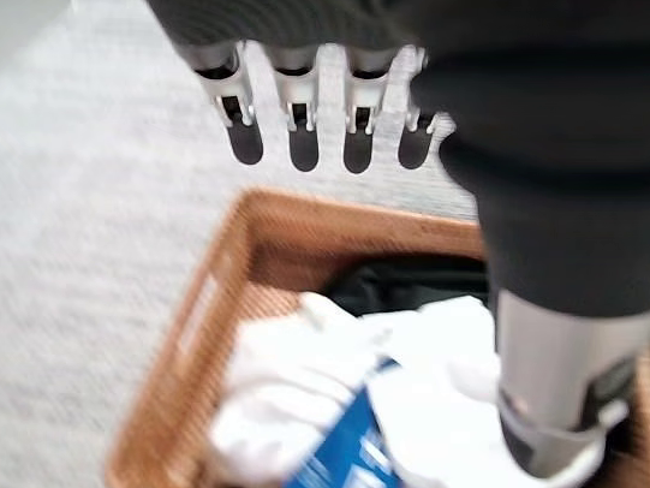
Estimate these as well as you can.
- Straight-line distance, the spot at (x=352, y=69) to the spot at (x=538, y=195) (inches)? Say it as you would aloud.
- three inches
- Straight-line distance, the spot at (x=500, y=391) to the spot at (x=312, y=291) (inches)? Say it as you would aloud.
- fourteen inches
- Straight-line distance, the spot at (x=649, y=185) to the spot at (x=406, y=290) (inches)? Say it as you would aloud.
- fourteen inches
- Tell me the distance from the camera to the spot at (x=352, y=69). [inches] Say it as you would aloud.
- five inches
- camera to the spot at (x=500, y=391) distance pls
[inches] Say it as you would aloud.
- five inches
- Who is nearer to the camera, the spot at (x=406, y=290) or the spot at (x=649, y=185)?
- the spot at (x=649, y=185)
- Which one's nearer, the spot at (x=225, y=328) or the spot at (x=312, y=291)?
- the spot at (x=225, y=328)
- What distance is the spot at (x=538, y=195) from the camera at (inches)? Say it as you would aloud.
- three inches
